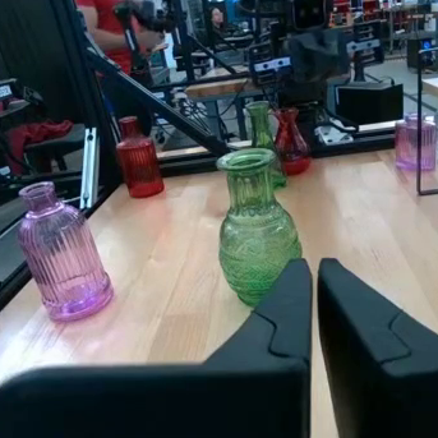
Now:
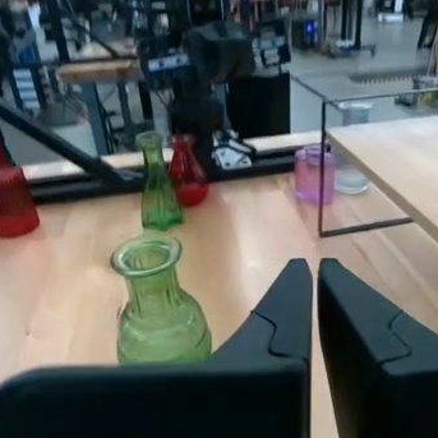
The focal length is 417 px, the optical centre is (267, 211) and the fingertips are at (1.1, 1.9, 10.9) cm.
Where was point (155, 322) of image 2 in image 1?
[251, 222]
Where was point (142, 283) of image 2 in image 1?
[241, 180]
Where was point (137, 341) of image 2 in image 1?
[235, 239]
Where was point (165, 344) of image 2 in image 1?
[259, 241]
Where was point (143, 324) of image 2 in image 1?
[241, 224]
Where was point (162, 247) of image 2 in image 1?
[259, 155]
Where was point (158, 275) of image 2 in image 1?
[255, 171]
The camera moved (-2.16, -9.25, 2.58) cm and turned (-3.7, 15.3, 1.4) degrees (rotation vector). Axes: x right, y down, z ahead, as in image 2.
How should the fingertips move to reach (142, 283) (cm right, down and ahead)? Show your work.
Match in image 1: (241, 180)
Lens distortion: small
Without the rotation = (241, 180) rotated by (3.7, -15.3, -1.4) degrees = (123, 152)
Parallax in y = 152 − 283 = -131 px
Pixels from centre = 152 − 211 = -59 px
Depth = (focal length × move down − pixels from centre × move ahead) / parallax = (417 × (-9.25) − (-59) × 2.58) / (-131) = (-3857.25 − (-152.22)) / (-131) = -3705.03 / (-131) = 28.3 cm
Right of the camera = (x − centre x) × depth / focal length = (142 − 267) × 28.3 / 417 = -8.5 cm
Down from the camera = (y − centre y) × depth / focal length = (283 − 211) × 28.3 / 417 = 4.9 cm
From the fingertips = (right, down, depth) − fingertips = (-8.5, 4.9, 28.3) − (1.1, 1.9, 10.9) = (-9.6, 3.0, 17.4) cm
Would the fingertips close on that exact spot? no
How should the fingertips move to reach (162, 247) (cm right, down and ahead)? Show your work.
Match in image 1: (259, 155)
Lens distortion: small
Without the rotation = (259, 155) rotated by (3.7, -15.3, -1.4) degrees = (142, 126)
Parallax in y = 126 − 247 = -121 px
Pixels from centre = 126 − 211 = -85 px
Depth = (focal length × move down − pixels from centre × move ahead) / parallax = (417 × (-9.25) − (-85) × 2.58) / (-121) = (-3857.25 − (-219.3)) / (-121) = -3637.95 / (-121) = 30.1 cm
Right of the camera = (x − centre x) × depth / focal length = (162 − 267) × 30.1 / 417 = -7.6 cm
Down from the camera = (y − centre y) × depth / focal length = (247 − 211) × 30.1 / 417 = 2.6 cm
From the fingertips = (right, down, depth) − fingertips = (-7.6, 2.6, 30.1) − (1.1, 1.9, 10.9) = (-8.7, 0.7, 19.2) cm
Would the fingertips close on that exact spot? no
